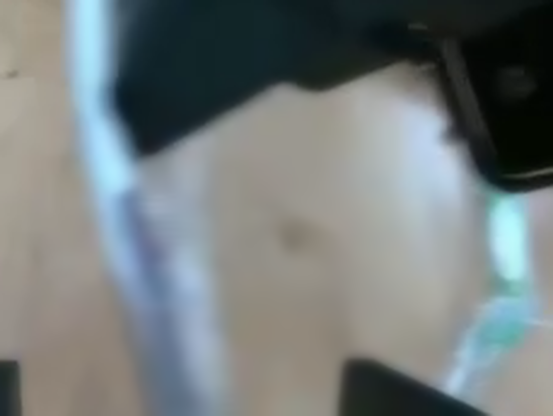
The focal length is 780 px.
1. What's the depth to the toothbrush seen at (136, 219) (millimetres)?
Looks like 109 millimetres.
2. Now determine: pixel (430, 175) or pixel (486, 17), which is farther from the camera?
Pixel (430, 175), I'd say.
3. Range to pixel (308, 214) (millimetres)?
Looks like 336 millimetres.
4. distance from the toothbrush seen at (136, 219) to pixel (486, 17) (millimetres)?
It's about 72 millimetres.
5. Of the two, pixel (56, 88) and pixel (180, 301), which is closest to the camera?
It looks like pixel (180, 301) is nearer.
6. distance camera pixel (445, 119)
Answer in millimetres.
It's 474 millimetres away.
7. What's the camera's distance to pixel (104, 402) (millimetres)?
Roughly 215 millimetres from the viewpoint.
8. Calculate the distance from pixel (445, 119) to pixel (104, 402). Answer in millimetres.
Looks like 312 millimetres.
